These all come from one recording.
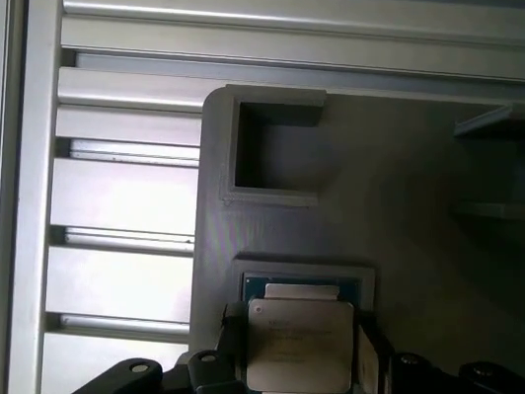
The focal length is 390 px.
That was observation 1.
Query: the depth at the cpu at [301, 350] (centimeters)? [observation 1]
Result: The depth of the cpu at [301, 350] is 15.4 cm.
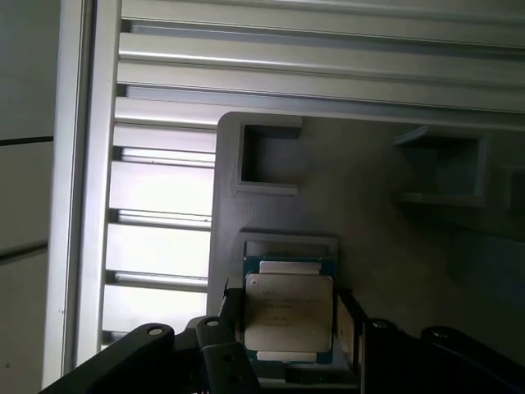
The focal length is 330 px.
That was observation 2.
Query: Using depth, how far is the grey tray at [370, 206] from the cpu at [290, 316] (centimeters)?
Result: The Euclidean distance from the grey tray at [370, 206] to the cpu at [290, 316] measures 8.4 cm.
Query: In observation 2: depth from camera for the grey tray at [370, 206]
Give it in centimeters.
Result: In camera coordinates, the grey tray at [370, 206] has a depth of 19.6 cm.
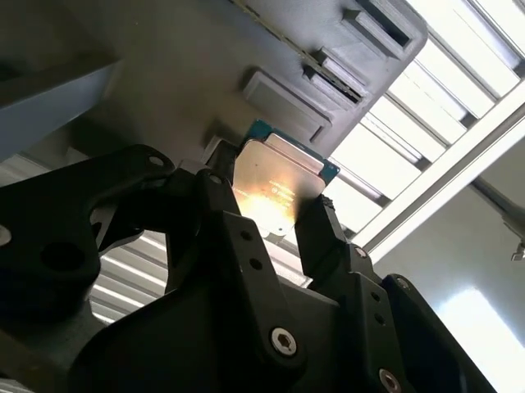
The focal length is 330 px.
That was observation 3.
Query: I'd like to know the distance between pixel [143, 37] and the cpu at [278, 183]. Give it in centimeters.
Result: The real-world distance between pixel [143, 37] and the cpu at [278, 183] is approximately 12.2 cm.
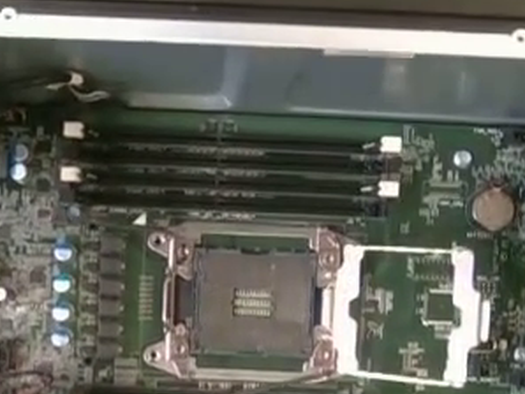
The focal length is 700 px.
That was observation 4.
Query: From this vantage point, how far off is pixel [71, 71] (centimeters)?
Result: The scene depth at pixel [71, 71] is 28.4 cm.
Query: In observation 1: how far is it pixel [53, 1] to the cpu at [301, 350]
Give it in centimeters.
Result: Measured in 3D, the distance from pixel [53, 1] to the cpu at [301, 350] is 18.3 cm.
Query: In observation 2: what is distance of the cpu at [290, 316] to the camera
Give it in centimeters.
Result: Looking through the camera, the cpu at [290, 316] is about 15.4 cm away.
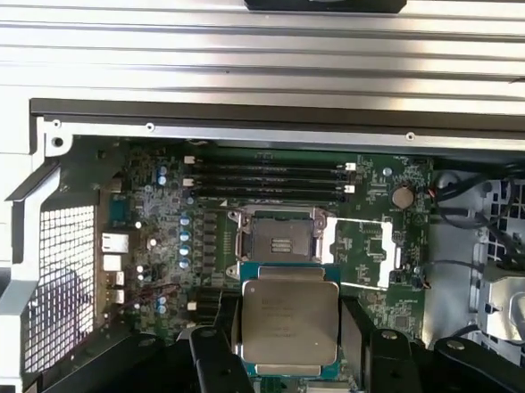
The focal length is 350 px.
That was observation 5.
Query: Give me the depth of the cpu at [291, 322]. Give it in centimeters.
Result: Along the camera's viewing axis, the cpu at [291, 322] is 15.6 cm out.
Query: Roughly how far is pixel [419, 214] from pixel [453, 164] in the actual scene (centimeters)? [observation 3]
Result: The segment joining pixel [419, 214] and pixel [453, 164] has a length of 4.6 cm.
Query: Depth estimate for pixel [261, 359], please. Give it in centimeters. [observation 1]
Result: From where the picture was taken, pixel [261, 359] is about 15.4 cm away.
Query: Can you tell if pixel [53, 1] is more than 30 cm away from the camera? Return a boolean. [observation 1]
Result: False
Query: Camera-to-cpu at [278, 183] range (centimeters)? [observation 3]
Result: From where the picture was taken, the cpu at [278, 183] is about 14.0 cm away.
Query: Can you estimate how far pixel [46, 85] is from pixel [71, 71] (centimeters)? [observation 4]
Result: Between pixel [71, 71] and pixel [46, 85], the distance is 1.4 cm.
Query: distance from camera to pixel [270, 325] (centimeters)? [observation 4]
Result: Pixel [270, 325] lies at roughly 33.6 cm from the camera.
